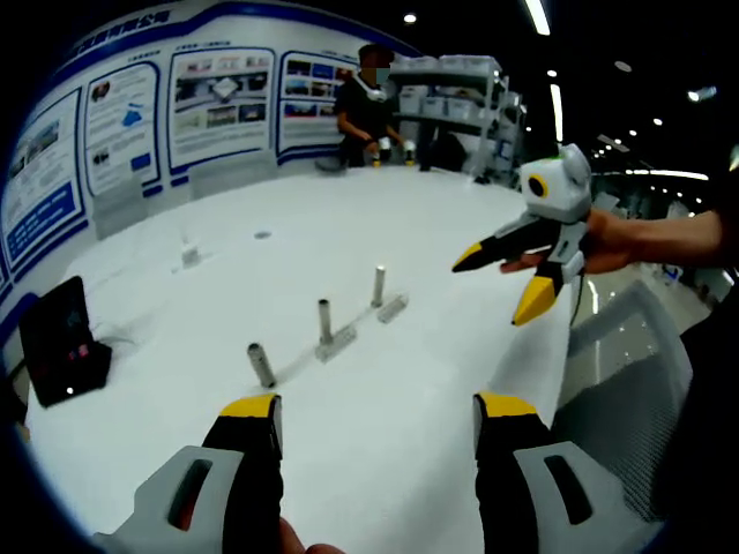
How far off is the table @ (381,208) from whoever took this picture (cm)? around 68.2 cm
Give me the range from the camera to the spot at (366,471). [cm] around 15.5 cm
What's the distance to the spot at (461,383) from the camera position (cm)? around 23.3 cm
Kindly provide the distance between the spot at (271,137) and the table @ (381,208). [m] around 1.840 m
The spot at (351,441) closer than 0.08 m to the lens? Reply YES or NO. NO
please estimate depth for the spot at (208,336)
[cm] around 25.2 cm
